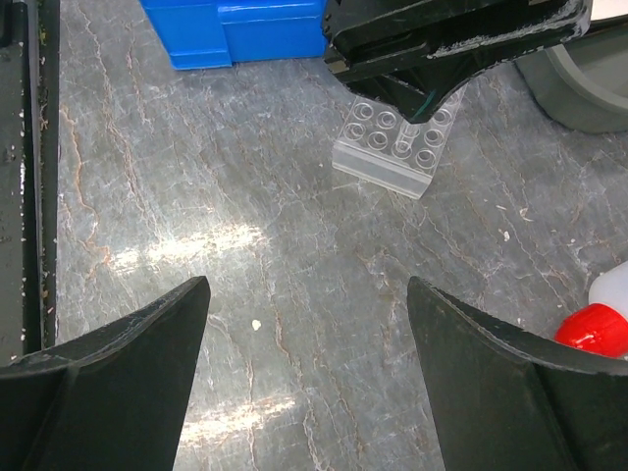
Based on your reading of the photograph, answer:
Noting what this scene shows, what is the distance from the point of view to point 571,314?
0.920 ft

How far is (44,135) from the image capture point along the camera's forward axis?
0.331 meters

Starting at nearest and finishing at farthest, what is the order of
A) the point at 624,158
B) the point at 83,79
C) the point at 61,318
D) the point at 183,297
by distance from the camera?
the point at 183,297 → the point at 61,318 → the point at 624,158 → the point at 83,79

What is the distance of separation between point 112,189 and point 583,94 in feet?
1.182

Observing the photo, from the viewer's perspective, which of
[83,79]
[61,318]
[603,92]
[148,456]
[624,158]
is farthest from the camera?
[83,79]

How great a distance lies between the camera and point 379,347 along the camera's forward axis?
277mm

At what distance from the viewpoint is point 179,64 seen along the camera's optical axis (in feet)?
1.086

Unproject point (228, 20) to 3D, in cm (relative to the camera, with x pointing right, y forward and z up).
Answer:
(-6.3, 28.4, 16.1)

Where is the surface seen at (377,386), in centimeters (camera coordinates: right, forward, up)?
(4.6, 27.0, -10.6)

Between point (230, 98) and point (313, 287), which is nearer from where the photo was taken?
point (313, 287)

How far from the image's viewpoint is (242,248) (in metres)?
0.298

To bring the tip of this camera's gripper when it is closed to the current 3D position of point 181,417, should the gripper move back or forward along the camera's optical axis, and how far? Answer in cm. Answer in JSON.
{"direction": "back", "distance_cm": 3.1}

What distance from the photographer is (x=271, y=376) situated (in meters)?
0.273

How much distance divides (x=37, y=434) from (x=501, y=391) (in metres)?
0.083

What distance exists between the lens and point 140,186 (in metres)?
0.313

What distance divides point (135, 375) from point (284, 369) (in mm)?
197

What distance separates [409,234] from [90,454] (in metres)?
0.260

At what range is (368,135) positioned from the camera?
0.286 metres

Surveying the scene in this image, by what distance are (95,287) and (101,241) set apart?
0.117 ft

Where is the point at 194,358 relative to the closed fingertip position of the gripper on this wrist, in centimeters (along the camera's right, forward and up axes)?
(-3.9, -1.6, -2.2)

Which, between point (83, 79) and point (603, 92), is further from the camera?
point (83, 79)

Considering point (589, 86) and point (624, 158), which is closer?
point (589, 86)

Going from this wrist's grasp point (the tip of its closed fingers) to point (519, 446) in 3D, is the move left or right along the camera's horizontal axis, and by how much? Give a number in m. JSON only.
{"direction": "right", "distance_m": 0.041}

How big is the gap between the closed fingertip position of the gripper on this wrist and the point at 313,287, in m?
0.141

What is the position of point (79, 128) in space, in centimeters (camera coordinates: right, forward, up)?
(-20.1, 32.9, 9.4)

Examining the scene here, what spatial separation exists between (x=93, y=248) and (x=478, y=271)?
0.299m

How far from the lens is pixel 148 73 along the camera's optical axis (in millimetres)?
342
